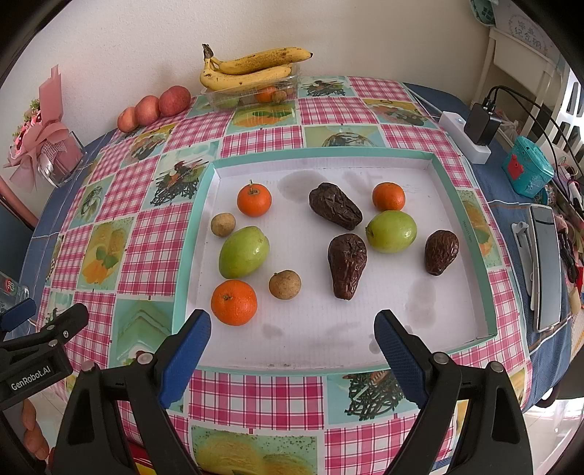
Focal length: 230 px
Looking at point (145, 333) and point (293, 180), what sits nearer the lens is point (145, 333).
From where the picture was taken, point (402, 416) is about 13.6 centimeters away.
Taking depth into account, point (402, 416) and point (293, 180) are 27.3 centimeters apart.
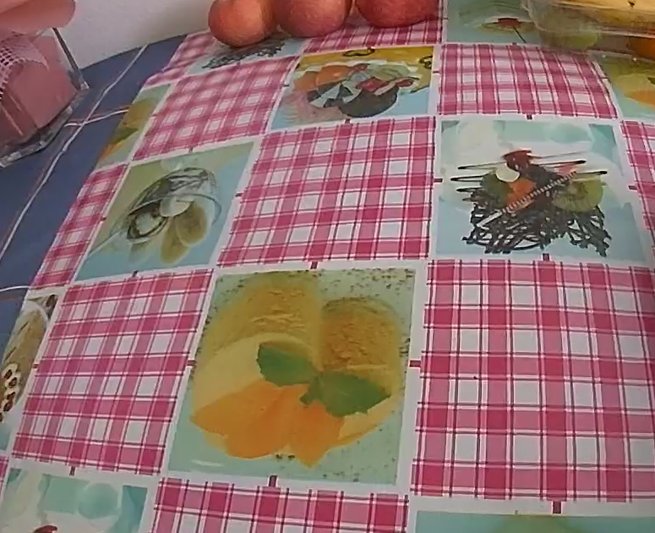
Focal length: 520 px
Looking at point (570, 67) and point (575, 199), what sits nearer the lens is point (575, 199).
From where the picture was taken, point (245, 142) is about 37.8 centimeters away.
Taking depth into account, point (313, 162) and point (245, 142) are 6.6 centimeters apart.
